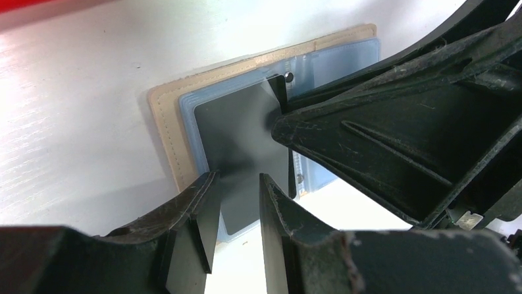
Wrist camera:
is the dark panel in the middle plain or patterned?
plain, no obvious pattern
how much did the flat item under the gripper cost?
can't tell from the photo
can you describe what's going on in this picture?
a black gripper is reaching over a flat, layered item on a pale surface. the item has a tan base, light blue parts and a dark panel on top. there's also a bit of something red at the top left edge.
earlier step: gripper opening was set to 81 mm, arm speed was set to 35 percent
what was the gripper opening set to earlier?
81 mm
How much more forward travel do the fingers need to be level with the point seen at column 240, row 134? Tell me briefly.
Approx. 2.2 cm.
